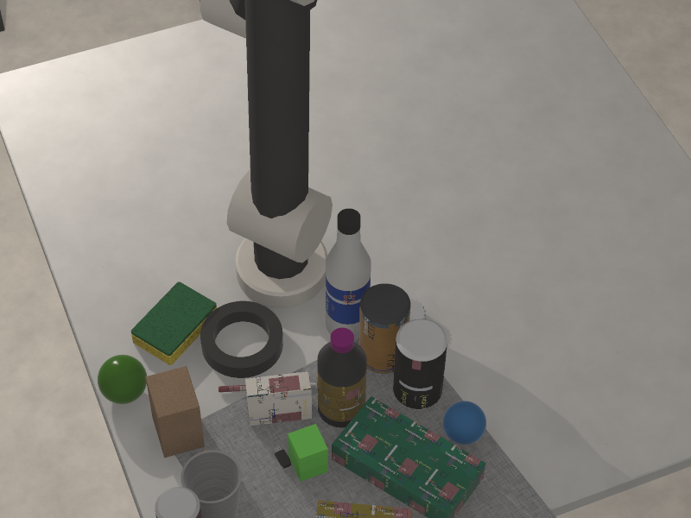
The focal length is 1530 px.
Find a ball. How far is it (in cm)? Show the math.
Pixel: (122, 379)
Endpoints: (122, 355), (122, 403)
Size in pixels = 403 - 355 = 48 px
Real size ≈ 6.3 cm
Distance from the camera = focal length · real size / size in pixels = 1530 · 6.3 / 48 = 200.8 cm
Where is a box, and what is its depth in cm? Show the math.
Pixel: (279, 398)
Endpoints: (247, 402), (311, 394)
Size in pixels = √((311 - 247)² + (402 - 394)²) = 64 px
Real size ≈ 8.2 cm
Distance from the camera = focal length · real size / size in pixels = 1530 · 8.2 / 64 = 196.0 cm
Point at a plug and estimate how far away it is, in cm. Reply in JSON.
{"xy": [282, 457], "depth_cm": 198.0}
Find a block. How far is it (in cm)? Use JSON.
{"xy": [307, 452], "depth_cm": 192.8}
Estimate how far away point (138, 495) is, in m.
1.957
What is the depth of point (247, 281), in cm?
212.8
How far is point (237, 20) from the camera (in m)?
1.928
